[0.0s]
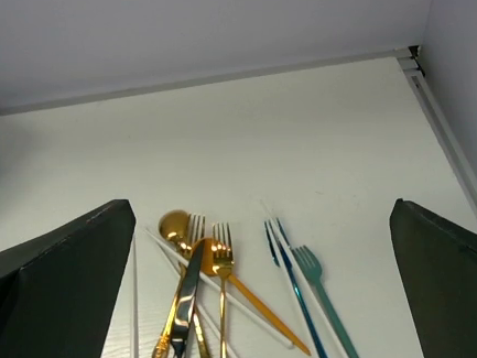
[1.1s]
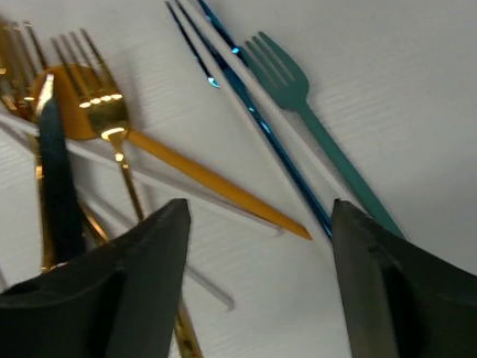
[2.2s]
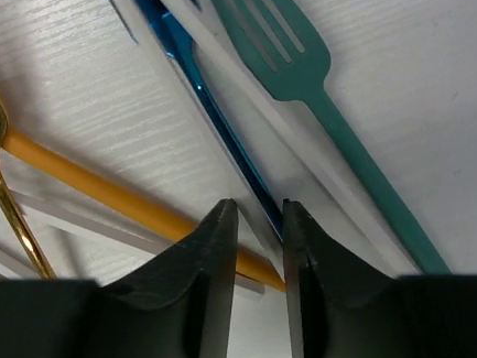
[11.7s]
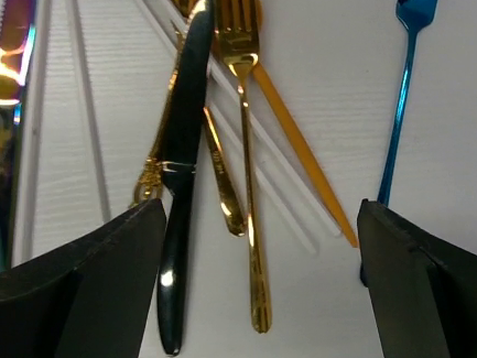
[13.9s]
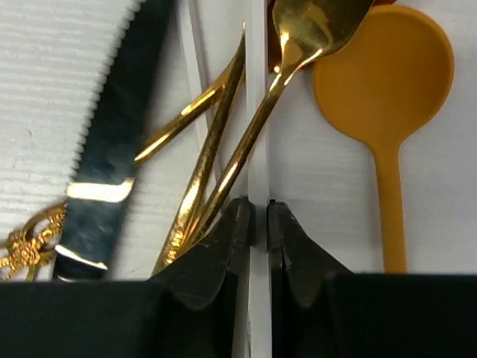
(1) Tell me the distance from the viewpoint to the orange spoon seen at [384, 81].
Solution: About 12.7 centimetres.
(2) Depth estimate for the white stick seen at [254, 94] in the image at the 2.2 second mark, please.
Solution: Maybe 14.0 centimetres.
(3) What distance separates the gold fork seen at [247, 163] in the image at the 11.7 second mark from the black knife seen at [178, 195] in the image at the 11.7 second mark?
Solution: The distance is about 4.3 centimetres.
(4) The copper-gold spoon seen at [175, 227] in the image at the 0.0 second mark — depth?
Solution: I'd estimate 54.9 centimetres.
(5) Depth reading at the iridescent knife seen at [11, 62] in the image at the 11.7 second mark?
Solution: Close to 24.6 centimetres.
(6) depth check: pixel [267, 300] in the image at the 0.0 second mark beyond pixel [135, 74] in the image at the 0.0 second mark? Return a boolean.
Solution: False
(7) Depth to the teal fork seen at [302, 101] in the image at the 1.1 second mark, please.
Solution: I'd say 24.1 centimetres.
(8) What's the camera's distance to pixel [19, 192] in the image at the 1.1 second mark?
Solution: 26.1 centimetres from the camera.
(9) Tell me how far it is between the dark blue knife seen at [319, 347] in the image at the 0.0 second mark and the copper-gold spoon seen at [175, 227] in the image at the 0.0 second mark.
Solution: Straight line: 22.0 centimetres.
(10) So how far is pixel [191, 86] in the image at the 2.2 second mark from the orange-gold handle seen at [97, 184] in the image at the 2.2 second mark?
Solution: About 4.6 centimetres, straight-line.
